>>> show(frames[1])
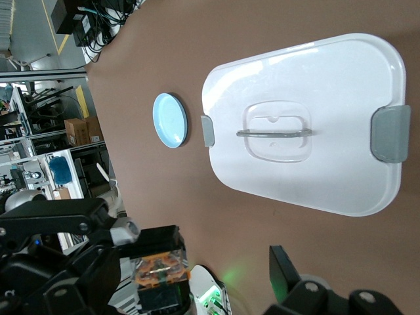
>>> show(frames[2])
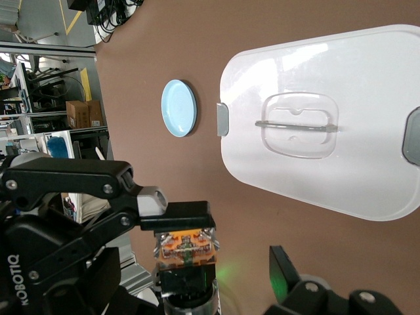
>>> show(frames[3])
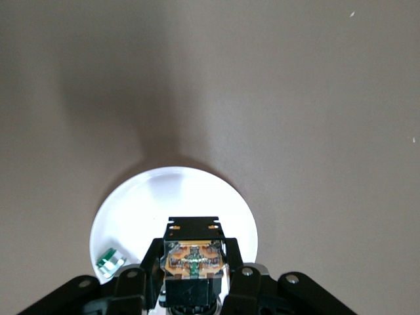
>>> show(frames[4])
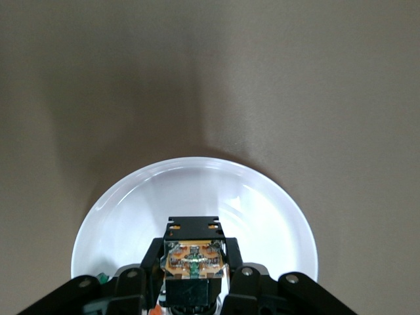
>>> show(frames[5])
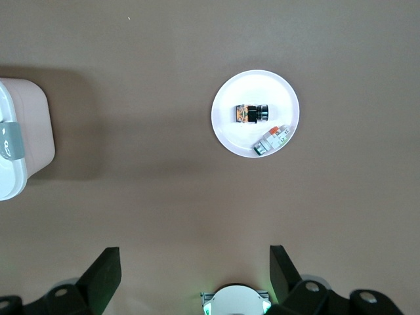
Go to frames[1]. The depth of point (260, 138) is 42.5 cm.
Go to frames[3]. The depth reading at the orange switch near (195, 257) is 14.3 cm.
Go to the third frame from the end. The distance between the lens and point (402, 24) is 27.9 cm.
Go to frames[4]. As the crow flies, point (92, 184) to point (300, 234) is 16.4 cm.
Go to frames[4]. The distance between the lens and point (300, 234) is 19.5 cm.
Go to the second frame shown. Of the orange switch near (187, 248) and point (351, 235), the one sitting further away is point (351, 235).
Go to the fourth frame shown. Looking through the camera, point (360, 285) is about 21.7 cm away.
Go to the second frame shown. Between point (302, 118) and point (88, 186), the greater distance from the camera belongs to point (302, 118).
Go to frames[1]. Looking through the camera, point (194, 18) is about 66.1 cm away.
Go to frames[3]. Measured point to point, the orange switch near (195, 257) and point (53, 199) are 21.3 cm apart.
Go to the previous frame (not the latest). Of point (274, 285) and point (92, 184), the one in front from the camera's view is point (274, 285).
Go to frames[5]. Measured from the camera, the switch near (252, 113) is 51.7 cm away.
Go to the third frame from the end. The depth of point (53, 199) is 27.8 cm.
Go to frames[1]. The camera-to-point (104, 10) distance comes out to 95.0 cm.
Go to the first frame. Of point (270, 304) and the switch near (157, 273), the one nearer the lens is the switch near (157, 273).
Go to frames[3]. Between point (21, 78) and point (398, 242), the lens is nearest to point (21, 78).
